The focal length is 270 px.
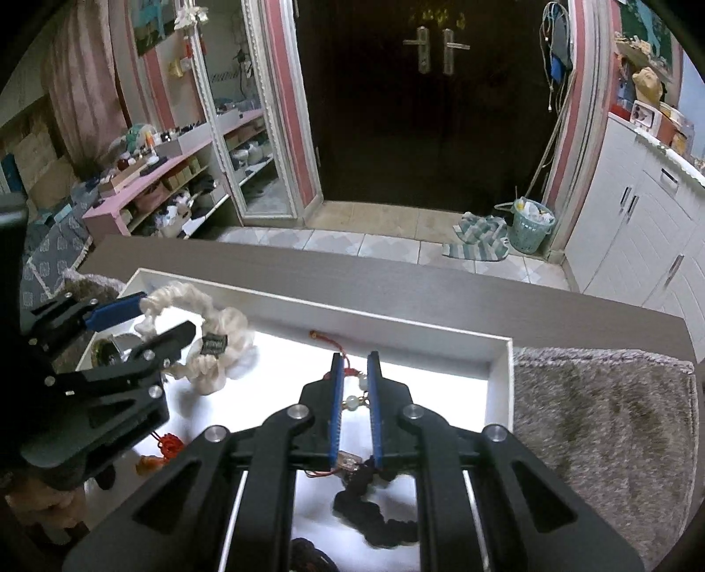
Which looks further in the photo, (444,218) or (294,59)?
(444,218)

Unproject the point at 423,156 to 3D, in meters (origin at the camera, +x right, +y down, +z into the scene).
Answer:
(0.402, -0.758, 1.387)

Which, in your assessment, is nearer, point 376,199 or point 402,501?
point 402,501

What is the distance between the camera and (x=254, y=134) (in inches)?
65.81

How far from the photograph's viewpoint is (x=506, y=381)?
0.430ft

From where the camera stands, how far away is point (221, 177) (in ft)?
4.55

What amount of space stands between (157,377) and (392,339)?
0.464ft

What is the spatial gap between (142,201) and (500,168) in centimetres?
190.3

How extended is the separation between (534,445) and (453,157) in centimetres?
154.2

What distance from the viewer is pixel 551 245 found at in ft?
3.99

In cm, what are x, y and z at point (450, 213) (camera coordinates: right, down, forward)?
(62.3, -48.4, 161.1)

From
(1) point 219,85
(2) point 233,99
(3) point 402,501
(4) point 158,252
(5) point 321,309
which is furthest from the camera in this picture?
(2) point 233,99

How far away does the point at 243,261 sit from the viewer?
0.849ft

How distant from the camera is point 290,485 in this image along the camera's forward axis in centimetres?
4.9

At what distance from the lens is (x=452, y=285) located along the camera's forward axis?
8.67 inches

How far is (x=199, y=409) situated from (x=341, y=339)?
118 mm

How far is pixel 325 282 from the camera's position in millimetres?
231

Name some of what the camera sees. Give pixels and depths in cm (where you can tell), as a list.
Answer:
- white tray (498, 370): 14.7 cm
- grey fluffy mat (608, 440)
- red cord bracelet (348, 370)
- red knot charm (170, 445): 13.1 cm
- cream scrunchie (212, 335): 16.2 cm
- black scrunchie (375, 515): 10.2 cm
